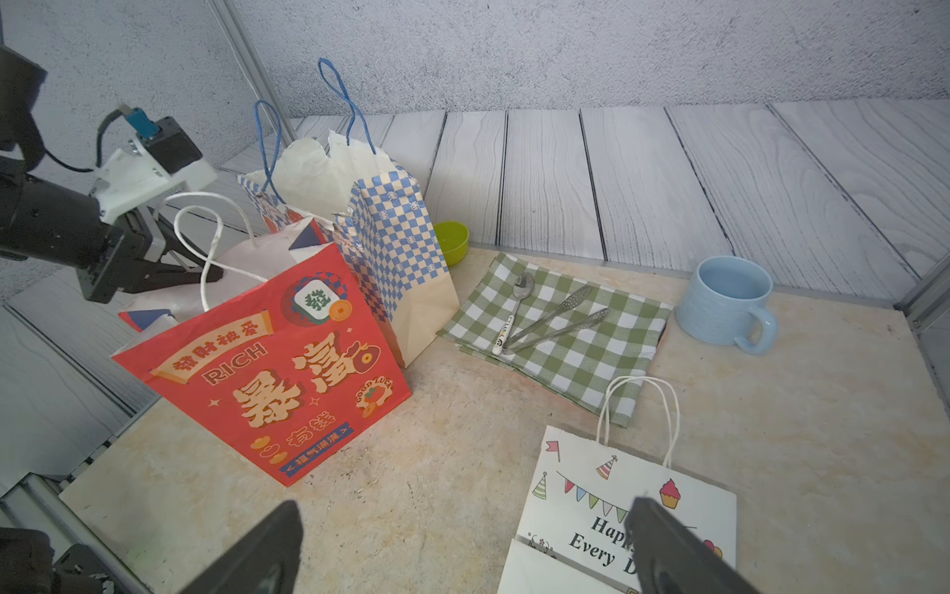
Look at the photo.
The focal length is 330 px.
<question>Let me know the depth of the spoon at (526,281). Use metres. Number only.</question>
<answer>0.594</answer>
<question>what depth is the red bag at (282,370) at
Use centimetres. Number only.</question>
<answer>35.7</answer>
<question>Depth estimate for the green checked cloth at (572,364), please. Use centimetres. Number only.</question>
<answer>48.7</answer>
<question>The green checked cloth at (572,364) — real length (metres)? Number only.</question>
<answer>0.300</answer>
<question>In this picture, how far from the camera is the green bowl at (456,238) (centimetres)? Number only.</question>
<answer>69.7</answer>
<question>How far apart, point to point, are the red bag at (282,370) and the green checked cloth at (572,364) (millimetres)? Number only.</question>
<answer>376</answer>
